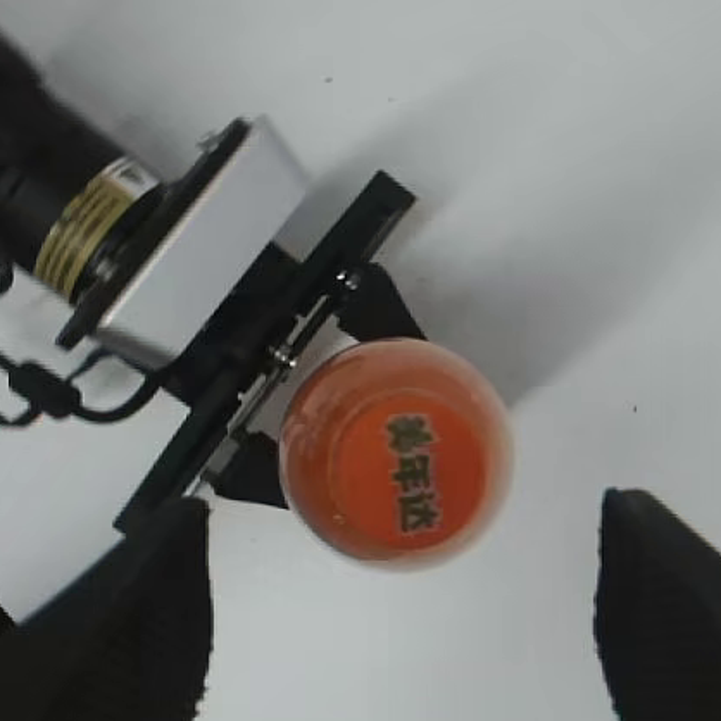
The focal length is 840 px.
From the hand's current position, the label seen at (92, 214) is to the left.
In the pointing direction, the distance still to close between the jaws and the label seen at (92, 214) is 7.1 in.
